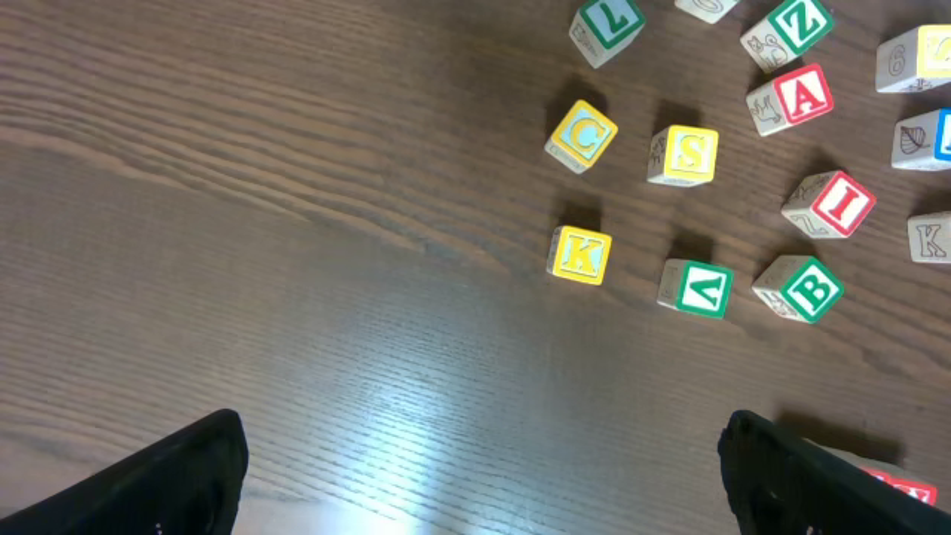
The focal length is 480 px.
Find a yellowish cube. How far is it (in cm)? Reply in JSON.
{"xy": [580, 251], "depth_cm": 28.5}
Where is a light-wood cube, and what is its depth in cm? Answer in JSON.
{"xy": [913, 66], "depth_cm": 28.3}
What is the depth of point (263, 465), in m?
0.324
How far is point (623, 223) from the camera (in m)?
0.314
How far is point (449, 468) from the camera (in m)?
0.323
